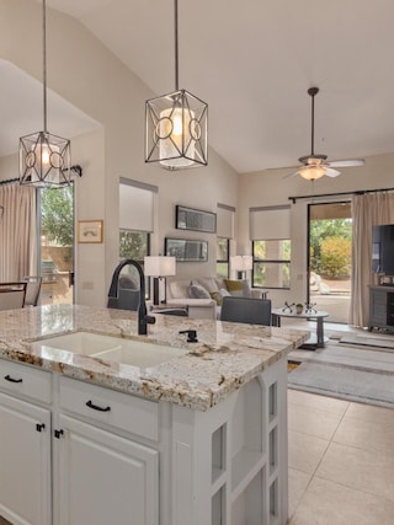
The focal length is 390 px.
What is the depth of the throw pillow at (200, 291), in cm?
627.0
